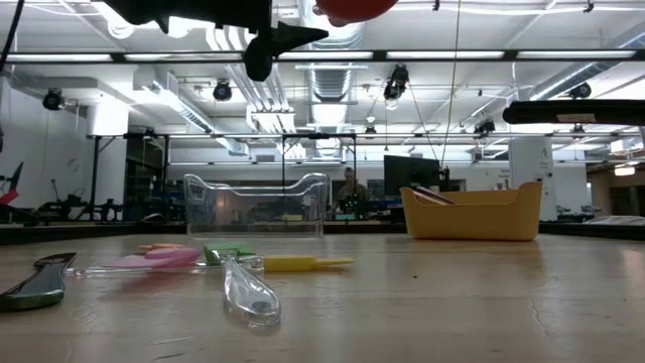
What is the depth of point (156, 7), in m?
0.376
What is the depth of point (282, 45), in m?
0.434
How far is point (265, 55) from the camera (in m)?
0.443
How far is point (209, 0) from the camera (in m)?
0.384
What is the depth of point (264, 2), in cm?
39.8
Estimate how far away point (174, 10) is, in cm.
39.4
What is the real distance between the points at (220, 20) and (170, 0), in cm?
5.7
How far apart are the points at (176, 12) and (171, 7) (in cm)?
0.8
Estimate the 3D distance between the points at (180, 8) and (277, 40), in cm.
11.8
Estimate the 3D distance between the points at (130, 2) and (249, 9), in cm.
13.9
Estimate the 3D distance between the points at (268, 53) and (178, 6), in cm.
11.8
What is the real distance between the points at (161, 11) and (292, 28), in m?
0.161
